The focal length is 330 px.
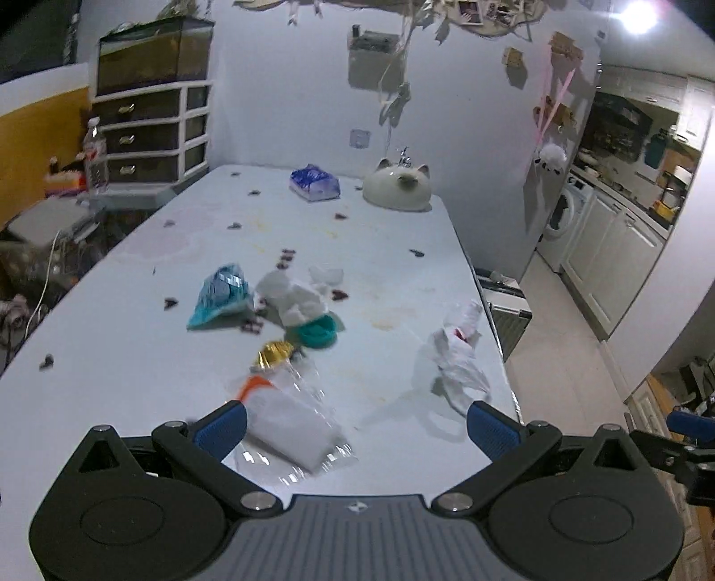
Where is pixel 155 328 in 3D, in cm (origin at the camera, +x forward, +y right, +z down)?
(39.1, -27.0, 0.3)

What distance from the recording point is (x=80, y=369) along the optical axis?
0.312 m

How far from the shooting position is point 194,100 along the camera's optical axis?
2.258ft

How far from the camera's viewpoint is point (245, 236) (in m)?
0.601

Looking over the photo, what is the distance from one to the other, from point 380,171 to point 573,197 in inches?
91.48

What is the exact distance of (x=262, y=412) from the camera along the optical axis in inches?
11.67

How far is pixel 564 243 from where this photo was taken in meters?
2.319

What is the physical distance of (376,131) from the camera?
85.0cm

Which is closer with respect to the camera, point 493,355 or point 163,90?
point 493,355

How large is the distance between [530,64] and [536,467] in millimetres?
1076

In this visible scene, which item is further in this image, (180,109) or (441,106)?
(441,106)

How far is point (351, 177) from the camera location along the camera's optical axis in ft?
3.120

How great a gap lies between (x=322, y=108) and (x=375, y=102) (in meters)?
0.153

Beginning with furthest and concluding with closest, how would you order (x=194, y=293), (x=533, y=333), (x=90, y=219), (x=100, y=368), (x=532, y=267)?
(x=532, y=267) > (x=533, y=333) > (x=90, y=219) > (x=194, y=293) > (x=100, y=368)

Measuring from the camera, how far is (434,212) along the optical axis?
2.770 ft

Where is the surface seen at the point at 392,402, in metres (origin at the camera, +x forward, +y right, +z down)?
(0.372, 0.041, 0.087)

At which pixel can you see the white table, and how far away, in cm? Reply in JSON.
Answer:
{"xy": [111, 358], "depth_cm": 34.0}

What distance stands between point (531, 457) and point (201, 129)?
1.091 m
